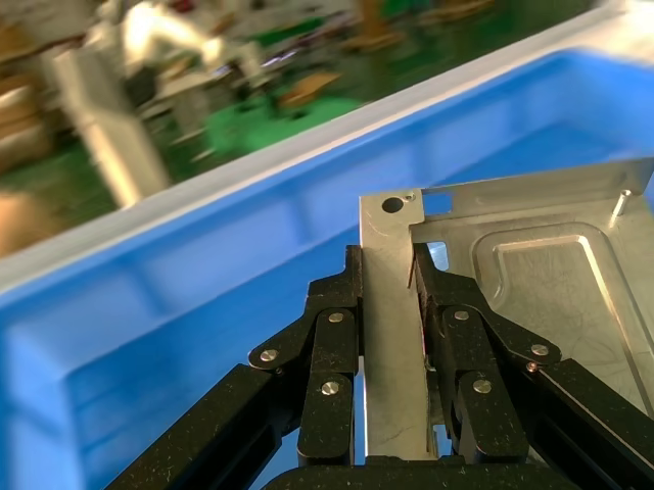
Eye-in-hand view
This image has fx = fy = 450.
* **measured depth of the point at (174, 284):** 30.5 cm
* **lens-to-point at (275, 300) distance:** 31.2 cm
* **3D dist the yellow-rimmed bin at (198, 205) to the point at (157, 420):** yellow-rimmed bin not visible
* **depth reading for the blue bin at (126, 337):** 30.6 cm
